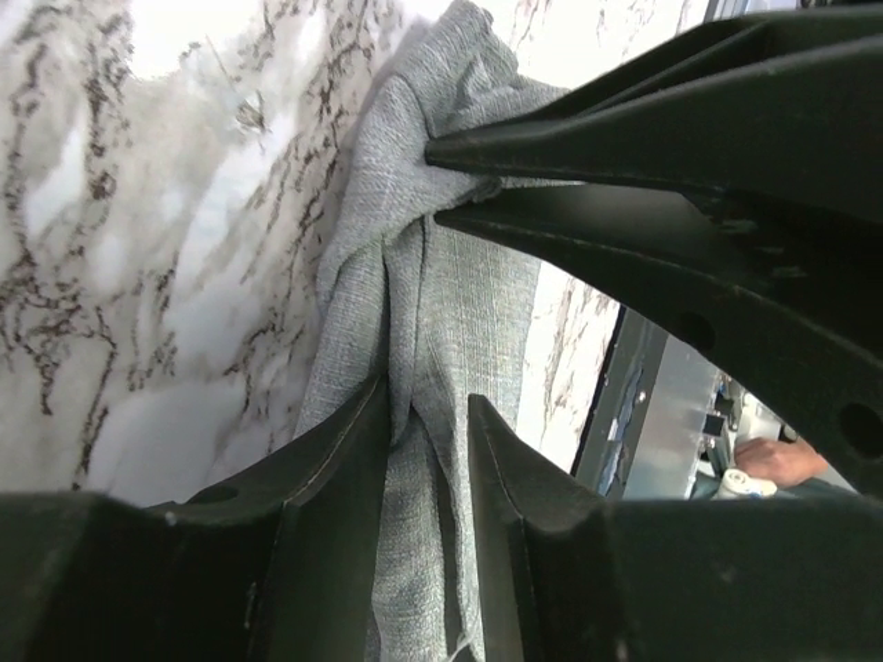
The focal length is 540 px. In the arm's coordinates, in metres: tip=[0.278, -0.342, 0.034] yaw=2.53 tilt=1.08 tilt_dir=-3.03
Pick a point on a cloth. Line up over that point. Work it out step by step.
Cloth: pixel (428, 302)
Spot straight below the gripper: (416, 404)
Error right in the picture ≈ 0.009 m
Error up in the picture ≈ 0.027 m
Picture right, in the arm's axes = (cos(yaw), sin(yaw)) = (cos(2.53), sin(2.53)) = (-0.819, 0.574)
Picture up, in the arm's axes = (-sin(yaw), cos(yaw)) = (-0.574, -0.819)
Move = error right × picture right + error up × picture up = 0.009 × (-0.819, 0.574) + 0.027 × (-0.574, -0.819) = (-0.023, -0.017) m
Goal = tip + move = (0.278, -0.342) + (-0.023, -0.017) = (0.255, -0.359) m
Length of the move = √((-0.023)² + (-0.017)²) = 0.029 m
Lined up already (within 0.02 m)? 0.029 ≥ 0.02, so no
